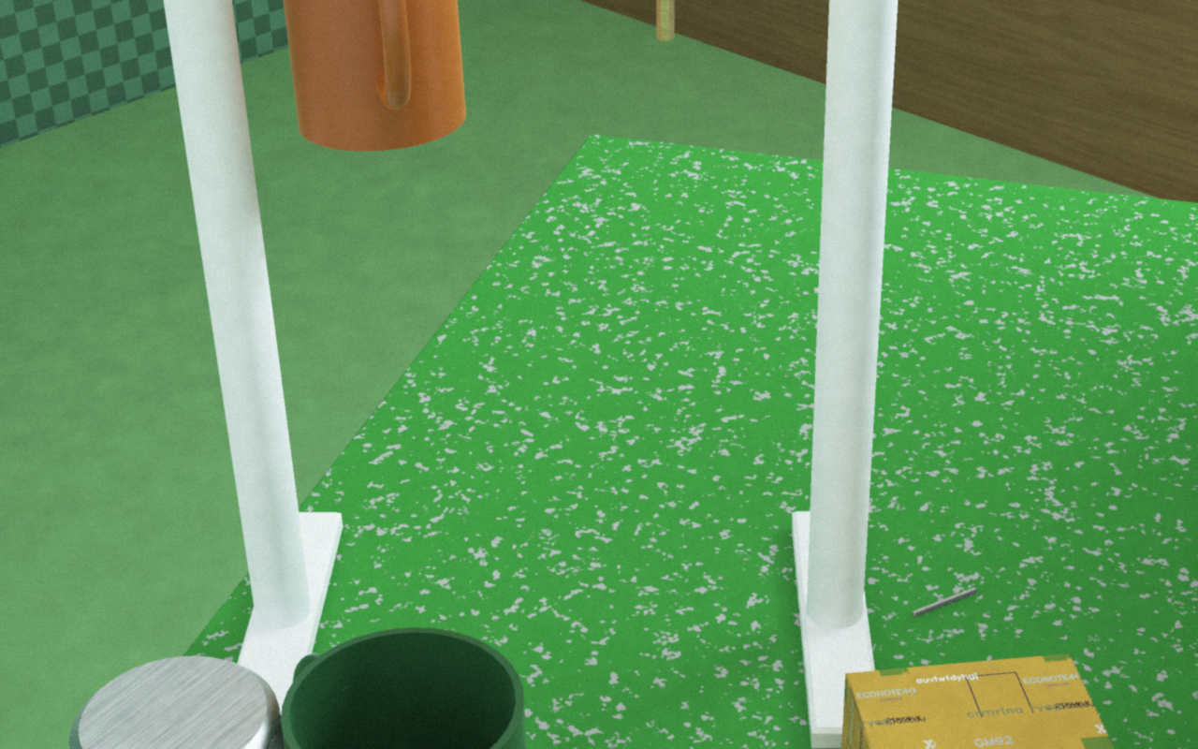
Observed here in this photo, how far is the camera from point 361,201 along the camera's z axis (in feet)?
10.688

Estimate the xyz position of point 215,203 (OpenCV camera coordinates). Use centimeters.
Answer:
(-15.3, -6.8, 77.4)

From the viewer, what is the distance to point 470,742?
74.4cm

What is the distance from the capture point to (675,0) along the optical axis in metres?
3.832

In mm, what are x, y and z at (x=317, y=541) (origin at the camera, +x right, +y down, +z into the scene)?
(-136, 81, 943)

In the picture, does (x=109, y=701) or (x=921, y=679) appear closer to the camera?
(x=109, y=701)

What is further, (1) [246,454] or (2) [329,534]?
(2) [329,534]

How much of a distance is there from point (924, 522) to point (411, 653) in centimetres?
33.2

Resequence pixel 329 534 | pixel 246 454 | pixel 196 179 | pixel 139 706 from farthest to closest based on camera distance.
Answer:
1. pixel 329 534
2. pixel 246 454
3. pixel 196 179
4. pixel 139 706

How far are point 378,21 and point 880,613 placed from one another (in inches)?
14.35

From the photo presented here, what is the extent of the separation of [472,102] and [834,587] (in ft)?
9.254

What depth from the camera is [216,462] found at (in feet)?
8.528

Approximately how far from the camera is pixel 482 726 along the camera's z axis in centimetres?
73.4

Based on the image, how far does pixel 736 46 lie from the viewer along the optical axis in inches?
148.01

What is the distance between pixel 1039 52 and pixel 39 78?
1754 mm

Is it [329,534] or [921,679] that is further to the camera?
[329,534]

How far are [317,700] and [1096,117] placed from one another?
107.37 inches

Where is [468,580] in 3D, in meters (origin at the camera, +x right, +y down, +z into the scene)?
(-0.063, 0.099, 0.934)

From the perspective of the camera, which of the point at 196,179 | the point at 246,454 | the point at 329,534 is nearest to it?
the point at 196,179

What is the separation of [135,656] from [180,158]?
1378 mm

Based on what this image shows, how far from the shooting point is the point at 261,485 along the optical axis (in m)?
0.845

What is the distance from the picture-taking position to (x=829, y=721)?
2.703 ft

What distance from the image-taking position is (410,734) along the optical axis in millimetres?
747
